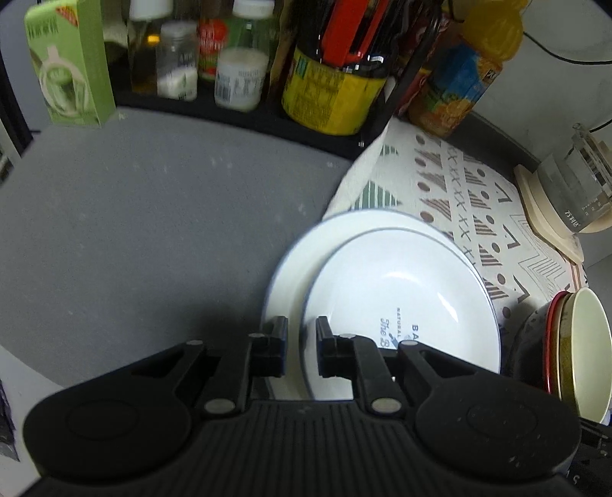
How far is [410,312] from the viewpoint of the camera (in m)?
0.207

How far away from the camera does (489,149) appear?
1.356ft

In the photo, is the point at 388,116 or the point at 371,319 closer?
the point at 371,319

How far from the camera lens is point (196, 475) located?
3.7 centimetres

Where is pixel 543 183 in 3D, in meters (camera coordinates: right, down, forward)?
(0.418, -0.123, 0.351)

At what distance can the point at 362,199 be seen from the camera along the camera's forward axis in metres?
0.280

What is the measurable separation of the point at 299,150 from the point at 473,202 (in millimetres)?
250

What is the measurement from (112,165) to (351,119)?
0.250m

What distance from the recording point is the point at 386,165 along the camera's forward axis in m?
0.317

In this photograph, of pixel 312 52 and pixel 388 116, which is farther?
pixel 388 116

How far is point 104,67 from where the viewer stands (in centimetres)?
19.8

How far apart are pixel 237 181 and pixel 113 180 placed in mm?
127

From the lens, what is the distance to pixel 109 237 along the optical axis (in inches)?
8.00

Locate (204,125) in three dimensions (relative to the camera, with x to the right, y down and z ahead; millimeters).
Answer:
(-110, -143, 280)

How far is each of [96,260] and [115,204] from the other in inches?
2.23

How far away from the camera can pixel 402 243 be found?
210 millimetres

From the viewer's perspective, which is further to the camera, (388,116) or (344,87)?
(388,116)

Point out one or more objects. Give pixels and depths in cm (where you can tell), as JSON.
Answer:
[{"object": "green carton", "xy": [68, 65]}, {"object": "pale green bowl", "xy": [581, 344]}, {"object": "top plate", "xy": [402, 298], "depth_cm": 20.8}]
